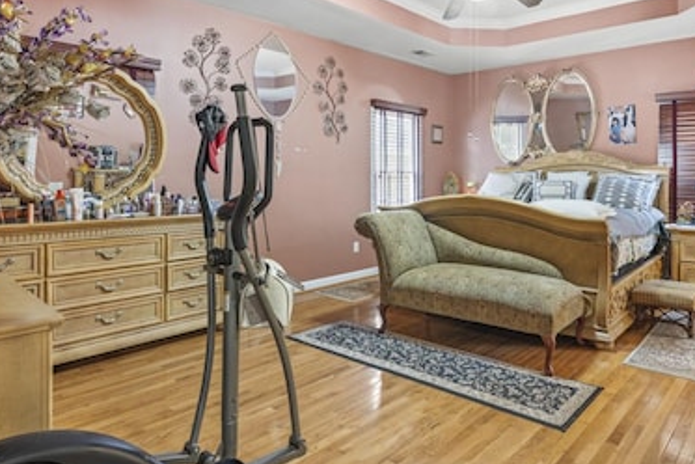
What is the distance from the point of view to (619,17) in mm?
4275

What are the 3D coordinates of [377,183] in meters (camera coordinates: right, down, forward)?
(0.40, -0.61, 5.89)

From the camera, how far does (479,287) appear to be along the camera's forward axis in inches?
125

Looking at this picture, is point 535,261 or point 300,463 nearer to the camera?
point 300,463

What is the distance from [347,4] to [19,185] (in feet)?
9.09

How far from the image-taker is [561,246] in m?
3.28

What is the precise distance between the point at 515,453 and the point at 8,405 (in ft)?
5.87

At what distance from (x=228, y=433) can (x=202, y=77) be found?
3277 millimetres

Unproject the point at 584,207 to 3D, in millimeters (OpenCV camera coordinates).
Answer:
(2063, -214, 3963)

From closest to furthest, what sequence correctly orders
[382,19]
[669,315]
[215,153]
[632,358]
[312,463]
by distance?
[215,153]
[312,463]
[632,358]
[669,315]
[382,19]

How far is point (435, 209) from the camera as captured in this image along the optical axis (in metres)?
3.97

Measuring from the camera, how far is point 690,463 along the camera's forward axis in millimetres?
1940

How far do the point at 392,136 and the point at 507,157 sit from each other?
5.03 feet

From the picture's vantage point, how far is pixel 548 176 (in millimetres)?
5388

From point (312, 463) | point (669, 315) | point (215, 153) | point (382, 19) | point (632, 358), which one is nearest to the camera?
point (215, 153)

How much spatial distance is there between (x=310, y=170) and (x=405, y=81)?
6.16 ft

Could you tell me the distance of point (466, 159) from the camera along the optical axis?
6.56m

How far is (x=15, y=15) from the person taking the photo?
1.41 m

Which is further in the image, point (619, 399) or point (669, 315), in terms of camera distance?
point (669, 315)

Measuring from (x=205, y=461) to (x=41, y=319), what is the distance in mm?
969

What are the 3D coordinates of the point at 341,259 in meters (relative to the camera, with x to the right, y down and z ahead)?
(-0.01, 0.28, 5.57)

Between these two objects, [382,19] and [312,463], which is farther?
[382,19]

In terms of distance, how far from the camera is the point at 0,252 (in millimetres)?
3084
